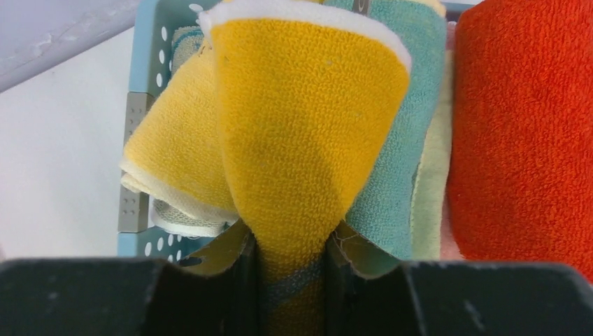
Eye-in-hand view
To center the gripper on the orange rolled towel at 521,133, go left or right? right
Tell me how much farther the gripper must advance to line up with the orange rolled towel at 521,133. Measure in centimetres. 1.4
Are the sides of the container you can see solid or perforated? Perforated
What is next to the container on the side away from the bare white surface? A red-orange towel is at the right side of the view, next to the other cloths.
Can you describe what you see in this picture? Your black gripper is holding a yellow towel with a pale edge above a blue-green perforated basket of colorful towels, with a red-orange towel on the right.
